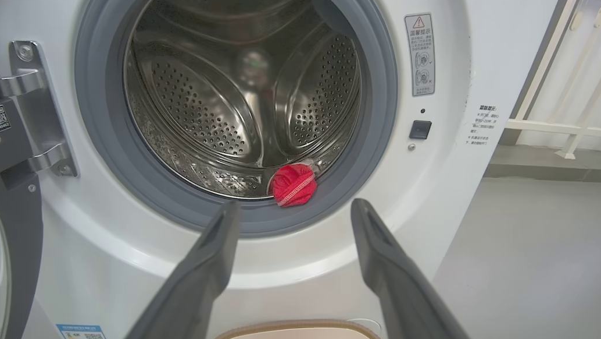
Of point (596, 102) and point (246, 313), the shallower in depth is point (246, 313).
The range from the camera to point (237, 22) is 56.8 cm.
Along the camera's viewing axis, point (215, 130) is 70.2 cm out.
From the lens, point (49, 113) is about 28.2 cm away.
